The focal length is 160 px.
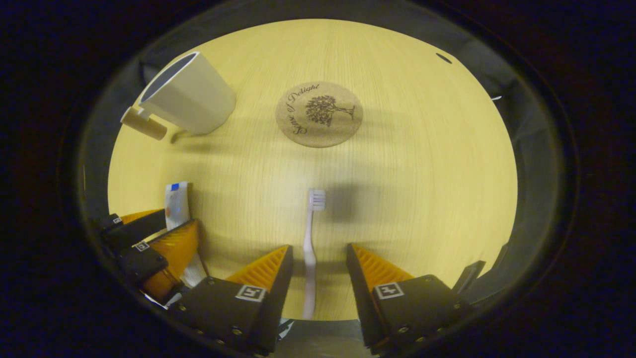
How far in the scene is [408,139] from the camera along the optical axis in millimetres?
142

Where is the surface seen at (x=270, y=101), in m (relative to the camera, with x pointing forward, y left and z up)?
(0.149, 0.049, 0.116)

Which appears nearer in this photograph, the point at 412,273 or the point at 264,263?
the point at 264,263

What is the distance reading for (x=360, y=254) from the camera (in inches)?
4.70

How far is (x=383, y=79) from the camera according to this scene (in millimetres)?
147

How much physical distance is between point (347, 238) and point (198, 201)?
0.162 metres

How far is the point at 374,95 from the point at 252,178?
168 millimetres

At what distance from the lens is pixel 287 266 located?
120 millimetres

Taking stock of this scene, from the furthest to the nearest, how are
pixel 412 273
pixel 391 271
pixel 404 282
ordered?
pixel 412 273, pixel 391 271, pixel 404 282

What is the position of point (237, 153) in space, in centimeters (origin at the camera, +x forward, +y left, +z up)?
(14.7, 7.7, 4.6)

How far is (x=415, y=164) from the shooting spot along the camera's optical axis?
14.1 cm

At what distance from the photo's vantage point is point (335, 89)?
0.146m

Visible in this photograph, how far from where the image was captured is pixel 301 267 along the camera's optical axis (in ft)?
0.466

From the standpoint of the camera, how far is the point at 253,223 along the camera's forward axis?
0.472 feet

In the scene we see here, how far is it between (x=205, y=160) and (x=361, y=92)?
195 mm

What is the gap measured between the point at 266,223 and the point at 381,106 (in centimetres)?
18.2

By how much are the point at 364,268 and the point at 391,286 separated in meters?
0.031

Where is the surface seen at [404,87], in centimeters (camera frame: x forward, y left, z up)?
(14.5, -11.6, 15.7)

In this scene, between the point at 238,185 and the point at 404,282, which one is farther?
the point at 238,185

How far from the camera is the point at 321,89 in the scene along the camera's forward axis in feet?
0.480

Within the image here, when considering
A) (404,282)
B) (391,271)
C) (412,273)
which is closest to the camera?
(404,282)

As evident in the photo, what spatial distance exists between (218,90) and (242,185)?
116 mm

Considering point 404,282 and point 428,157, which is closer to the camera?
point 404,282
